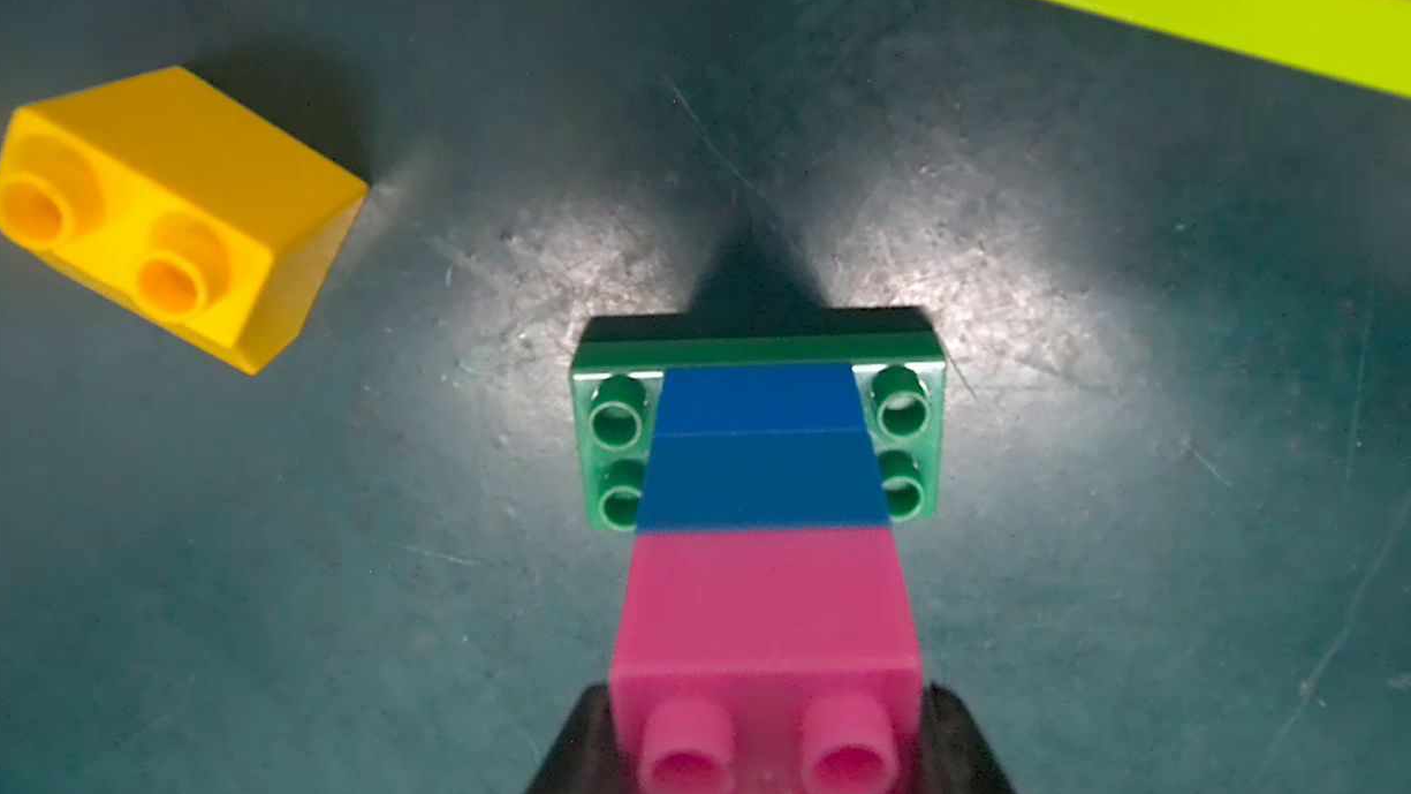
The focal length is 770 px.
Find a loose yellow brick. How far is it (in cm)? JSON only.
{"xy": [181, 201], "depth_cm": 8.8}
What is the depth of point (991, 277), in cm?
11.7
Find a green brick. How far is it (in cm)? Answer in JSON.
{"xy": [757, 342], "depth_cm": 12.0}
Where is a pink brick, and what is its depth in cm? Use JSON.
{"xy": [763, 607], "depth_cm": 8.3}
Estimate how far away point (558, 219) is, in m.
0.11
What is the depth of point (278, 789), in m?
0.17
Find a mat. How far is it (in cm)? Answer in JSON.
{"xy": [37, 584], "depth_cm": 14.3}
